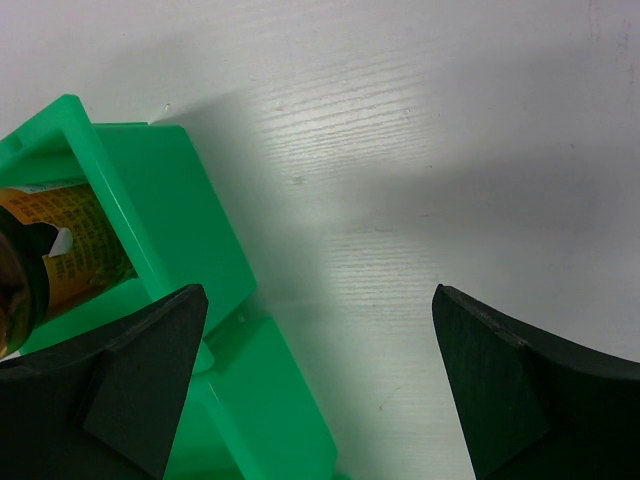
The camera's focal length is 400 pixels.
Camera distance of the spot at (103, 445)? roughly 8.0 cm
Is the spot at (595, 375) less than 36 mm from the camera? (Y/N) N
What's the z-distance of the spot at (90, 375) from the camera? roughly 7.6 cm
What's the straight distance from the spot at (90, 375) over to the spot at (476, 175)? roughly 16.9 cm
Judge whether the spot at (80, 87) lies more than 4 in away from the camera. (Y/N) Y
